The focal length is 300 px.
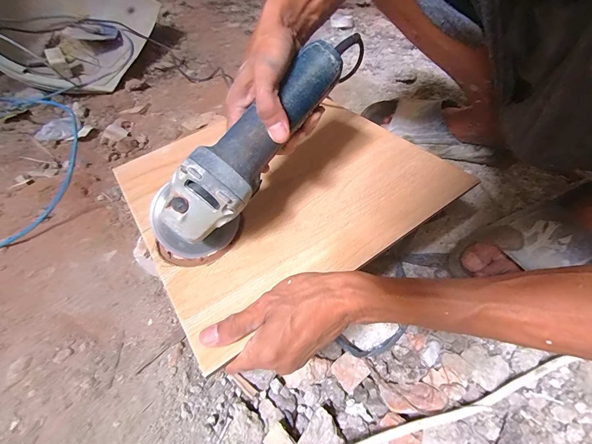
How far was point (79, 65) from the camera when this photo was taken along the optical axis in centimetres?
89.4

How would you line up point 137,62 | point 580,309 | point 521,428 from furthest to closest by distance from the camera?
point 137,62
point 521,428
point 580,309

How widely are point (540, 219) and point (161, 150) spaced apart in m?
0.58

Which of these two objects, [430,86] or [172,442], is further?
[430,86]

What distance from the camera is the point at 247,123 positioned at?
29.5cm

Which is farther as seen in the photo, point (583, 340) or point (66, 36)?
point (66, 36)

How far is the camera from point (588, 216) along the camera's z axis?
1.166ft

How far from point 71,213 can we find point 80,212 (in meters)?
0.01

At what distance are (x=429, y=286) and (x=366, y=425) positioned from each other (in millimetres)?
203

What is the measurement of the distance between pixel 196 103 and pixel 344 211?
591 millimetres

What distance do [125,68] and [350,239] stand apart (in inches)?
36.04

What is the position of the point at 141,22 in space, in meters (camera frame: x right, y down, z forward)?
(-0.491, -0.633, 0.951)

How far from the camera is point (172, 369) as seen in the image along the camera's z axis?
36.0 centimetres

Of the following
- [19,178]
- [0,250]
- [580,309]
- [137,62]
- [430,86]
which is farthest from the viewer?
[137,62]

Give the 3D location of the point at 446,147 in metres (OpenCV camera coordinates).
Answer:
(0.278, -0.138, 0.552)

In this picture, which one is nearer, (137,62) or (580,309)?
(580,309)

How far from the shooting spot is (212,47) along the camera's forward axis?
1014 millimetres

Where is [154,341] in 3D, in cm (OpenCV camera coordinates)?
(-18.2, 15.4, 38.6)

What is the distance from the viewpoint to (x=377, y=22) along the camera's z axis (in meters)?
1.07

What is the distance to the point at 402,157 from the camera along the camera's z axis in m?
0.43

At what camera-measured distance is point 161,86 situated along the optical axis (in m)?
0.88

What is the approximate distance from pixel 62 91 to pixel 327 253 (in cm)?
90.3

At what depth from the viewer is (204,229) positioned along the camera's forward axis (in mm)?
299
